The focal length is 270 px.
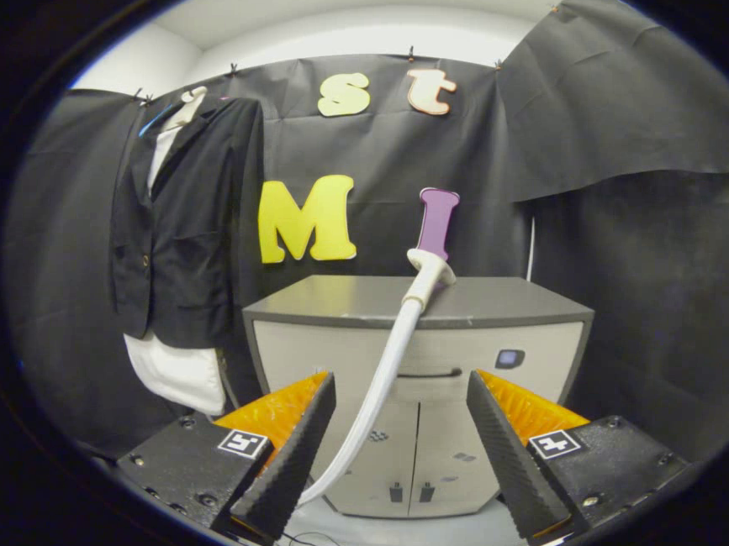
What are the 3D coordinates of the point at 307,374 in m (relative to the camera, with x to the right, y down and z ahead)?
(-0.086, 0.164, 0.356)

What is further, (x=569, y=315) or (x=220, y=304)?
(x=220, y=304)

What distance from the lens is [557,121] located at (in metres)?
0.47

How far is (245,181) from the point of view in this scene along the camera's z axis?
1.565ft

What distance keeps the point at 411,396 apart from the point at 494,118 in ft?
3.37

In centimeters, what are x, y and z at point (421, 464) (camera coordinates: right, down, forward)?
(8.6, 41.6, 37.3)

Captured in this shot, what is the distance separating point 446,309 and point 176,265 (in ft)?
1.56

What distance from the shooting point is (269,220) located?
87.2 centimetres

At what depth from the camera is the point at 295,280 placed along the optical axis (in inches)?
35.70

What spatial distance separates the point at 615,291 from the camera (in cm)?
41.8

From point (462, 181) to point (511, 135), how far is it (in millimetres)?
281

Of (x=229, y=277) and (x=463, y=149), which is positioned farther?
(x=463, y=149)

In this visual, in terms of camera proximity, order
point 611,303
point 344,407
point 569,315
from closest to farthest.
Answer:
point 569,315
point 344,407
point 611,303

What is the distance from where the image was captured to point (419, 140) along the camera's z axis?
81.7 centimetres

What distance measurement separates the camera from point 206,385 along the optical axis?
1.355ft

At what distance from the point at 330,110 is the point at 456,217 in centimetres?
65.5

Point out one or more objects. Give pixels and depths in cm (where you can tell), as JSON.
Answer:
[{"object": "steamer", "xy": [430, 268]}, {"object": "cabinet", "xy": [366, 300], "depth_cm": 40.4}]

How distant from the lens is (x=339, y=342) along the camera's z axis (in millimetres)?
338
